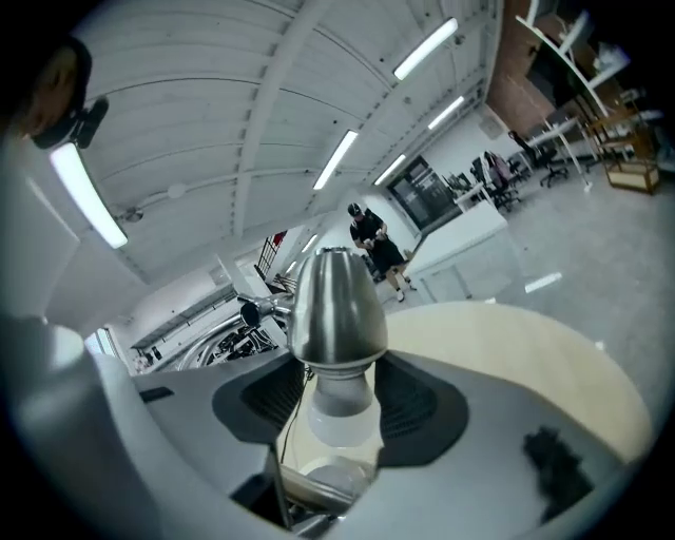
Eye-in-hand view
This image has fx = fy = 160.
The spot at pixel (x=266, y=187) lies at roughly 7.9 feet from the camera.
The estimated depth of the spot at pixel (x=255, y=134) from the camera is 4.2 feet.
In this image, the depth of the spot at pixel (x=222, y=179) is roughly 5.2 feet.
